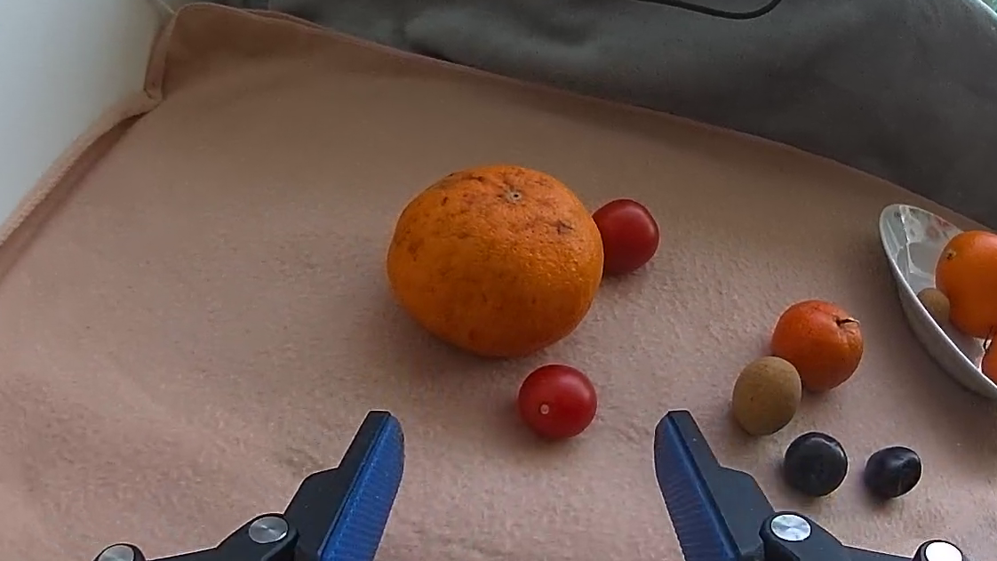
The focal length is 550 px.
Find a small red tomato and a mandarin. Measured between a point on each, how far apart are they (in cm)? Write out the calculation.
Small red tomato: pixel (557, 400), depth ~ 16.4 cm
Mandarin: pixel (817, 343), depth ~ 19.7 cm
Gap across the image ~ 10.8 cm
Depth gap = 19.7 - 16.4 = 3.3 cm
Distance = sqrt(gap across the image**2 + depth gap**2) = sqrt(10.8**2 + 3.3**2) = 11.3 cm
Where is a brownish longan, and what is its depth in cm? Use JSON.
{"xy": [766, 396], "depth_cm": 17.7}
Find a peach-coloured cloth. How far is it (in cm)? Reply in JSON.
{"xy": [185, 312], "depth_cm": 16.6}
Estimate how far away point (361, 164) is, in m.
0.247
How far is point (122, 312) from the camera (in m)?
0.157
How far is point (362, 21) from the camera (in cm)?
30.9
